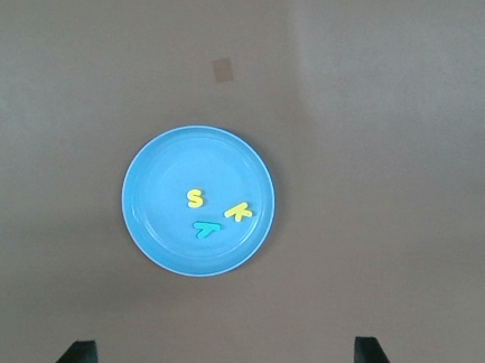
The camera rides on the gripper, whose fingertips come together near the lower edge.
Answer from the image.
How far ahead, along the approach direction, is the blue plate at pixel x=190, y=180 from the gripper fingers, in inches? 16.4 in from the fingertips.
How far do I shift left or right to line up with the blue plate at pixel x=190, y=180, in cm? Just about 7.6 cm left.
